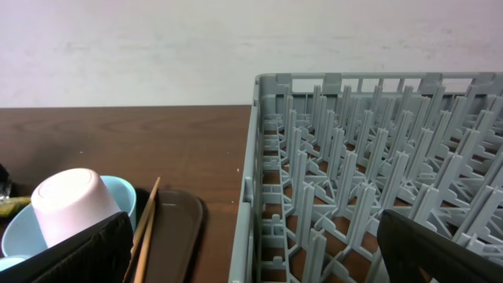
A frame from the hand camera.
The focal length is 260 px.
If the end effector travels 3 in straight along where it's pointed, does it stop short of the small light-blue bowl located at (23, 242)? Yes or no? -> Yes
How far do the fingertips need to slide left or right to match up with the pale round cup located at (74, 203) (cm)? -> 15.8 left
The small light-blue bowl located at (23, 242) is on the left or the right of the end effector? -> left
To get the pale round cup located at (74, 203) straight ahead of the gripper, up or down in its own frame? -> down
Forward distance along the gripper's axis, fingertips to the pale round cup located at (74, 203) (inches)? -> 4.3
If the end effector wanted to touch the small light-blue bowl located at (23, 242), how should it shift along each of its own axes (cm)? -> 22.8 left, 12.9 down, 11.6 forward
